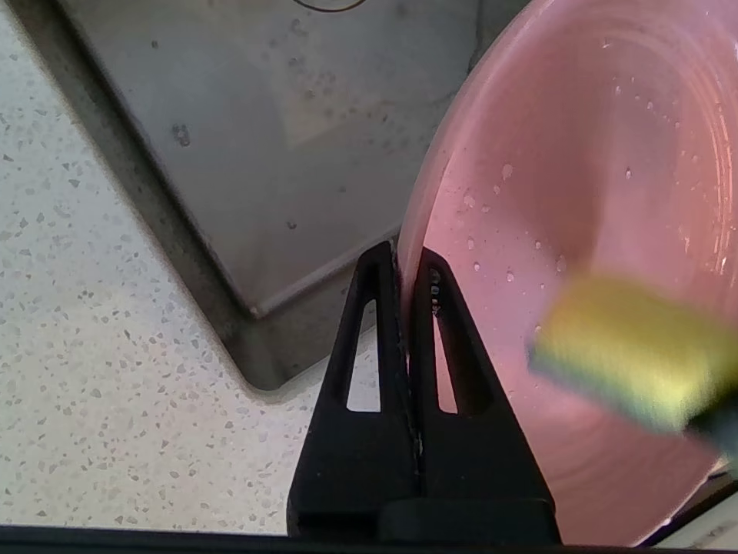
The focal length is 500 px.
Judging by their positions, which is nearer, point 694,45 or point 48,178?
point 694,45

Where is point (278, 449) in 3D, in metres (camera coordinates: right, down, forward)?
(-0.045, 0.085, 0.245)

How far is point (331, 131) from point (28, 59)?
0.956 ft

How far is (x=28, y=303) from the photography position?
214 mm

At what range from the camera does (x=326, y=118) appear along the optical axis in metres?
0.480

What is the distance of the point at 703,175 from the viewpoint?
19.3cm

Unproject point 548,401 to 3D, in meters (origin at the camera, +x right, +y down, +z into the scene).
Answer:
(0.066, 0.045, 0.185)

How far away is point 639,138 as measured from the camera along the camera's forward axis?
176mm

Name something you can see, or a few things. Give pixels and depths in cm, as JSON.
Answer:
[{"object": "salmon plate", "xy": [622, 231], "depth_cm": 18.6}]

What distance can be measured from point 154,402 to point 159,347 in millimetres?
25

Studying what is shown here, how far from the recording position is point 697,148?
18.8cm

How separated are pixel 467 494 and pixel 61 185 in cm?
22.5

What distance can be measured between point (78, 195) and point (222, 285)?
0.740ft

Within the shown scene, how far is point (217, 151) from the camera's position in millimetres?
447

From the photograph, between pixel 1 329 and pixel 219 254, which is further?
pixel 219 254

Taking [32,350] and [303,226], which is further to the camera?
[303,226]

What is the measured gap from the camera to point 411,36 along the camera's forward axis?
512 millimetres

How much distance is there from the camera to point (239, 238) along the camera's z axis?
1.475 ft
